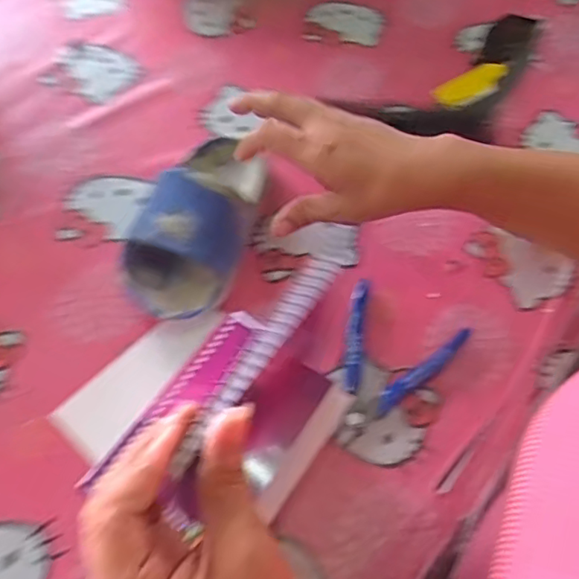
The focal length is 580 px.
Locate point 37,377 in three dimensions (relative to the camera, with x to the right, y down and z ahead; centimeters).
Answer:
(-17.5, 6.1, 40.0)

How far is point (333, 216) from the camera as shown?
1.324ft

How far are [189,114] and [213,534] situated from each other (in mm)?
410

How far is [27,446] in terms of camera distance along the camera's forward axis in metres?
0.376

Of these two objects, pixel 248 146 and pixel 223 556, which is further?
pixel 248 146

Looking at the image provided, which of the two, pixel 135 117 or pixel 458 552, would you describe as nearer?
pixel 458 552

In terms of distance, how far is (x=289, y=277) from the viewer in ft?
1.470

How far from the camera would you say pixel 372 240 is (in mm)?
461

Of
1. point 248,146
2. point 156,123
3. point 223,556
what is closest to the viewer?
point 223,556

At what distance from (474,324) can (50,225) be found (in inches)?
13.34

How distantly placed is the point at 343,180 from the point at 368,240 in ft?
0.291

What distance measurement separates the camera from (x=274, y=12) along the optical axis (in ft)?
1.952

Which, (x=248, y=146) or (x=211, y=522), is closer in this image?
(x=211, y=522)

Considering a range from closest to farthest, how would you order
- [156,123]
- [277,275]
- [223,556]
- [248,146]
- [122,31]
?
[223,556] < [248,146] < [277,275] < [156,123] < [122,31]

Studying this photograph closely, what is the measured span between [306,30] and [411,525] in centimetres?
47.9

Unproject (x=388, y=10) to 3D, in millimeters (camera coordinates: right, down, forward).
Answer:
(108, -302, 624)

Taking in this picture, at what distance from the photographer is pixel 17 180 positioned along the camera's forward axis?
1.582 feet

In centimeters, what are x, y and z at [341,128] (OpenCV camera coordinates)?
(3.4, -10.6, 37.8)

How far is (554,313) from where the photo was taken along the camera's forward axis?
0.440 meters

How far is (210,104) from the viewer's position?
0.538 meters

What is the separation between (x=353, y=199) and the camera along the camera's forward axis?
38.8 cm

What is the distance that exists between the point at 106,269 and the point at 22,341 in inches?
3.11

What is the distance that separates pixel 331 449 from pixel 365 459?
0.075 feet
